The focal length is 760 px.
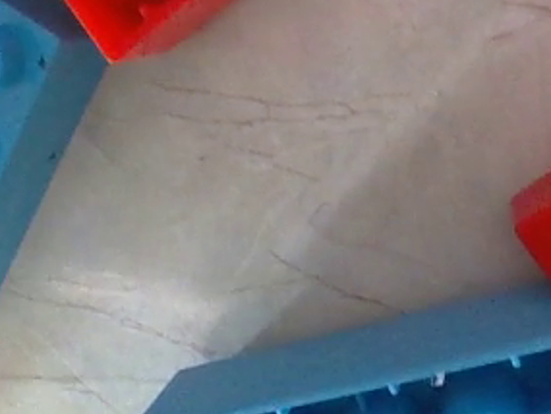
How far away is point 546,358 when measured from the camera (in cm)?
10.5

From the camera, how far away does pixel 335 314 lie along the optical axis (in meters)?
0.124

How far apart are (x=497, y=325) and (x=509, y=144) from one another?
27 millimetres

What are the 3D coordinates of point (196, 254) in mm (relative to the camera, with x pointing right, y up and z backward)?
(-13, -8, -127)

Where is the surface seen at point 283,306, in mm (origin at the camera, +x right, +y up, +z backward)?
(1, -16, -126)

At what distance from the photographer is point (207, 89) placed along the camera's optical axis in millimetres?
119

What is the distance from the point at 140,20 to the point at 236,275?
4.7cm

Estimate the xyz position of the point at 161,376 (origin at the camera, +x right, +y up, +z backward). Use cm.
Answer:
(-2.0, -3.0, -13.6)

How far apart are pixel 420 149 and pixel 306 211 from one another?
2.1cm

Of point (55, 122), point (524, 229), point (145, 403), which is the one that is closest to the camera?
point (524, 229)

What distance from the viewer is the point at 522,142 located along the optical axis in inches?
4.26

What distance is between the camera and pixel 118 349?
0.136 meters

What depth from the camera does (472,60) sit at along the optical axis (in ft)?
0.351

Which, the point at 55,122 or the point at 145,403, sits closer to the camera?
the point at 55,122

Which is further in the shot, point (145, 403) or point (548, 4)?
point (145, 403)

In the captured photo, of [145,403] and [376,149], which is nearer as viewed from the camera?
[376,149]

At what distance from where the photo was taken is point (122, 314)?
0.134 meters

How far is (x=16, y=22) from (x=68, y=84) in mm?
13

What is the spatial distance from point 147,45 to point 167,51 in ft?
0.064

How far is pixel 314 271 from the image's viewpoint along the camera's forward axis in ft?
0.402

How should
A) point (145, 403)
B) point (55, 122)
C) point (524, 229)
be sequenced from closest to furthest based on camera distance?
point (524, 229) → point (55, 122) → point (145, 403)

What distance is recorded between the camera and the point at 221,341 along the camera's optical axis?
130 millimetres
